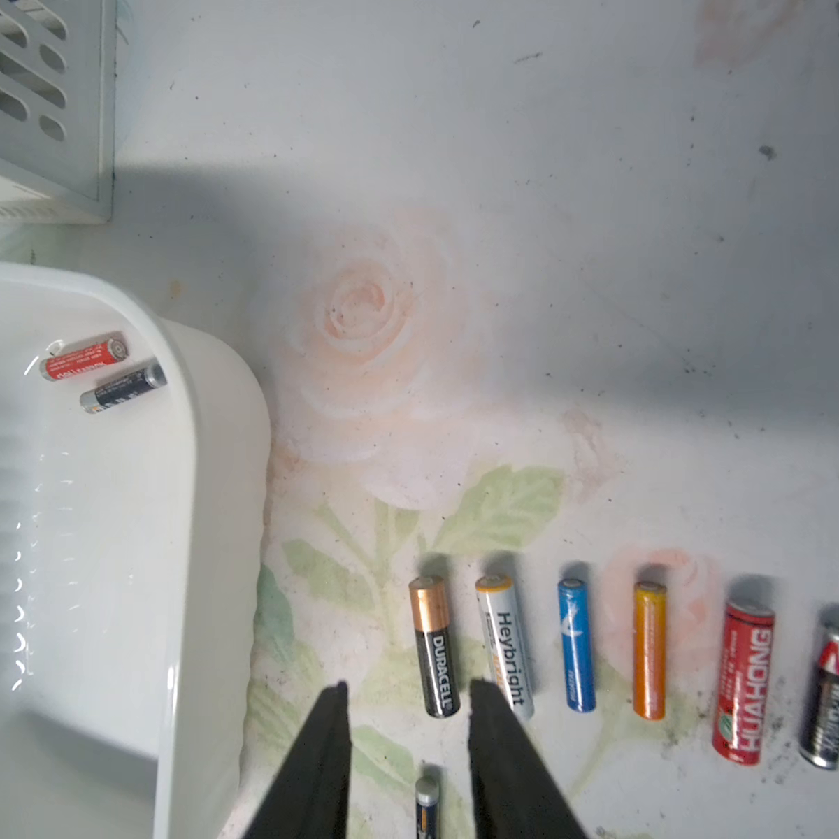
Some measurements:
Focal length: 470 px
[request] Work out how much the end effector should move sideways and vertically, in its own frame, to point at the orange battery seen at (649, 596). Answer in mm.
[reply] Right by 87 millimetres, down by 32 millimetres
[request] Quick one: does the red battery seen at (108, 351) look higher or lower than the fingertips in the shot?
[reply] Higher
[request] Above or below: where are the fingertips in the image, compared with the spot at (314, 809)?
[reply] Above
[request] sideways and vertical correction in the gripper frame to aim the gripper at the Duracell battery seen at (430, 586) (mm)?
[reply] Right by 13 millimetres, down by 41 millimetres
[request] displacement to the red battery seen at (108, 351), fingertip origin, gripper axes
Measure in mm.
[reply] Left by 130 millimetres, up by 23 millimetres, forward by 141 millimetres
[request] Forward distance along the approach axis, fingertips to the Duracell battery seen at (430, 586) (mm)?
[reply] Approximately 73 millimetres
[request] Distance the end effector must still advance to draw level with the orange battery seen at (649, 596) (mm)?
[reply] Approximately 59 millimetres
